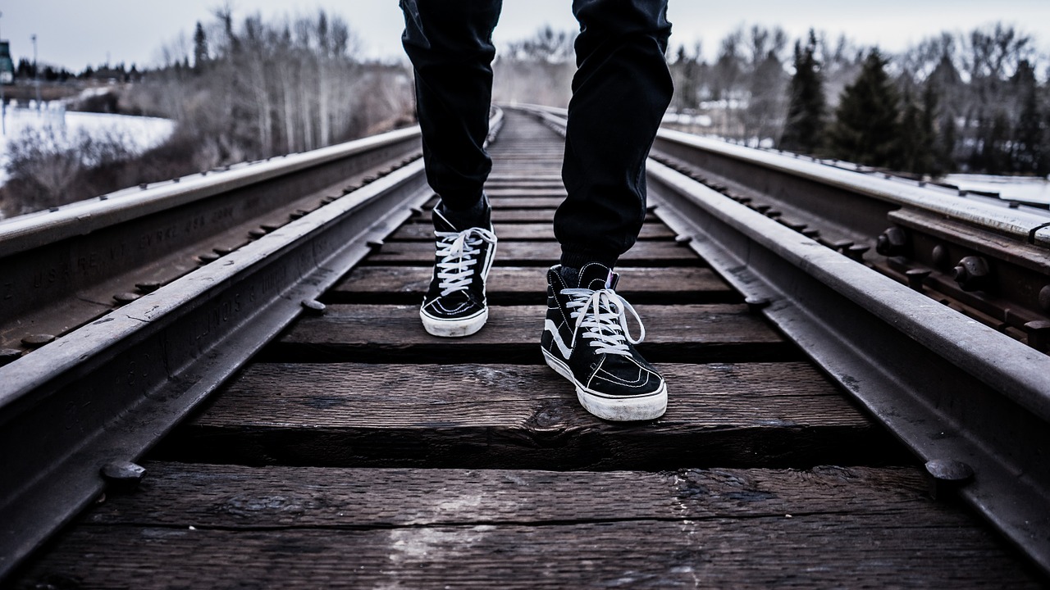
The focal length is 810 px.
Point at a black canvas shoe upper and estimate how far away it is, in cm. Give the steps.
Location: (595, 334)
Edge pixels: (557, 267), (632, 396)
Size in pixels = √((632 - 557)² + (396 - 267)²) = 149 px
True size ≈ 20.1 cm
Depth = focal length × true size / size in pixels = 810 × 20.1 / 149 = 109.3 cm
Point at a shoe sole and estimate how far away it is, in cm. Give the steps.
Location: (612, 402)
Edge pixels: (543, 357), (663, 415)
Size in pixels = √((663 - 543)² + (415 - 357)²) = 133 px
True size ≈ 16.0 cm
Depth = focal length × true size / size in pixels = 810 × 16.0 / 133 = 97.4 cm
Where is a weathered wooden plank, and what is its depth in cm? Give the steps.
Location: (527, 530)
Edge pixels: (64, 537), (1027, 567)
Size in pixels = √((1027 - 64)² + (567 - 537)²) = 963 px
True size ≈ 94.2 cm
Depth = focal length × true size / size in pixels = 810 × 94.2 / 963 = 79.2 cm
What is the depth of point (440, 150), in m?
1.329
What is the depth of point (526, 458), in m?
0.954
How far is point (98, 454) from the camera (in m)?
0.855
